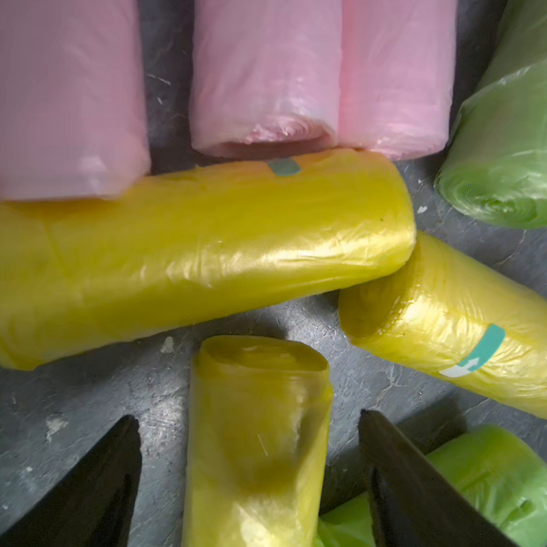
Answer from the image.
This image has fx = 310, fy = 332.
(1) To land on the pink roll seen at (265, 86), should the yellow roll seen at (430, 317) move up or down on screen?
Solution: up
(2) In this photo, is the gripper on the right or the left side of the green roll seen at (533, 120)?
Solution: left
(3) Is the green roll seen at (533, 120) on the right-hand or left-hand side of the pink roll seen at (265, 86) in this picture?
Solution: right
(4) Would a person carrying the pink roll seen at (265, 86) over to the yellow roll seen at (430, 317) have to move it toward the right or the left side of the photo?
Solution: right
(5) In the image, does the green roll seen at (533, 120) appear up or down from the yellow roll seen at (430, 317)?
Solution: up
